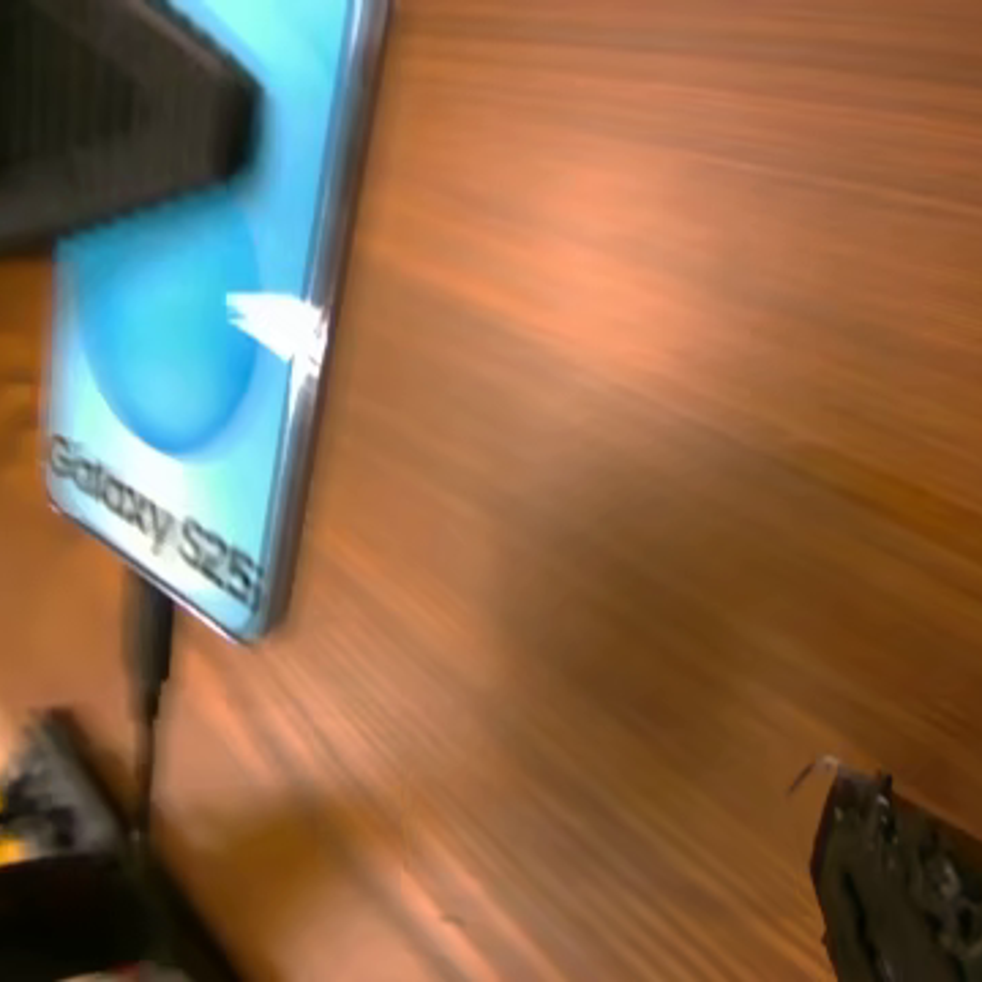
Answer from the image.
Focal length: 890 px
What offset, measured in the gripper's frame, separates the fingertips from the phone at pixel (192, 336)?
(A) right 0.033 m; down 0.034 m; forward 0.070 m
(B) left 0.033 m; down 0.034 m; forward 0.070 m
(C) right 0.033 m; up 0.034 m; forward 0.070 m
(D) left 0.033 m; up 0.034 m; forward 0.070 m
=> D
